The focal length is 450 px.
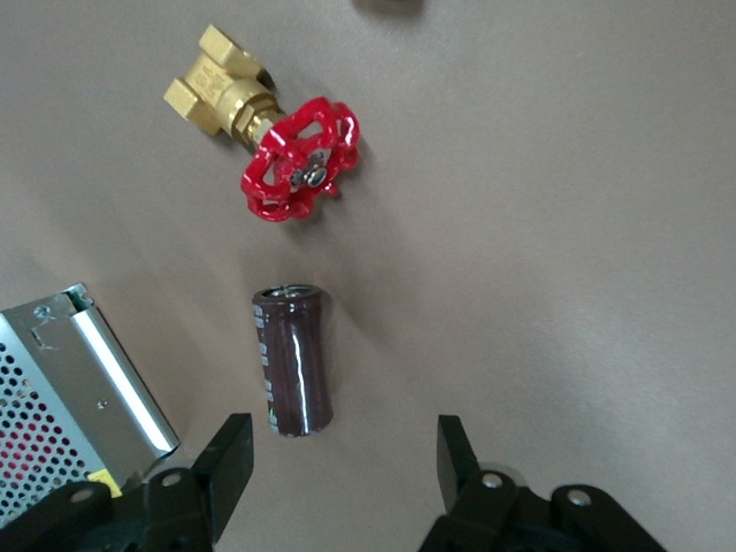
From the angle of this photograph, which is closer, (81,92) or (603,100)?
(603,100)

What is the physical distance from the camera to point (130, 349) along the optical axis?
224 mm

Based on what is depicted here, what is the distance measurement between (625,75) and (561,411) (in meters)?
0.145

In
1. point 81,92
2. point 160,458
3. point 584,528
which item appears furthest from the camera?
point 160,458

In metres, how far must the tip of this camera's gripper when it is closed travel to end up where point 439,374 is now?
0.064

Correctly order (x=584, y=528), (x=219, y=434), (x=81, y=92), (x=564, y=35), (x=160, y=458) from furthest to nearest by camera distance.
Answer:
(x=160, y=458)
(x=81, y=92)
(x=564, y=35)
(x=219, y=434)
(x=584, y=528)

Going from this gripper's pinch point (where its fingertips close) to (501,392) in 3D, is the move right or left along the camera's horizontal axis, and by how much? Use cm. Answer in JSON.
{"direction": "right", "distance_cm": 7.1}

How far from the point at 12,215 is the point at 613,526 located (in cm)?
26.8

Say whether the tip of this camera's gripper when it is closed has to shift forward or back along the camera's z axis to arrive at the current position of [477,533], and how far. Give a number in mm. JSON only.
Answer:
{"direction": "back", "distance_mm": 78}

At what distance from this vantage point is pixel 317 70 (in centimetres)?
18.4

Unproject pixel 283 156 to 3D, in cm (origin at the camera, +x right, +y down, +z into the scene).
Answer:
(-2.9, -4.1, 14.8)

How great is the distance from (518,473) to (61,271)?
0.241 m

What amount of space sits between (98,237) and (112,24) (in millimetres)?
93

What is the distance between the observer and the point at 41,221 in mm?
212

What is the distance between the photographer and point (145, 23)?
18.7 cm

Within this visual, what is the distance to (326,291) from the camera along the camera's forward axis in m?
0.205

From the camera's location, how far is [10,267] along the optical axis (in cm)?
22.0

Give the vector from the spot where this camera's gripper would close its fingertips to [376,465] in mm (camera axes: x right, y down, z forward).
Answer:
(13, 30, 59)

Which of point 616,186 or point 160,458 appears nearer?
point 616,186

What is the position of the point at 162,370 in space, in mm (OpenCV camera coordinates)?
(-106, 46, 224)

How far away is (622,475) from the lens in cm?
21.0

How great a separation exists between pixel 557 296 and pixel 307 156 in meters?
0.121

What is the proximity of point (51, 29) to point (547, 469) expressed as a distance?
0.301 metres

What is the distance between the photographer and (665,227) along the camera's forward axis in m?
0.183

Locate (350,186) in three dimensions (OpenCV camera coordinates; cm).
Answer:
(-0.9, -4.1, 19.3)

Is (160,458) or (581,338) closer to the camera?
(581,338)

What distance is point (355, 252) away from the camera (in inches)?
7.86
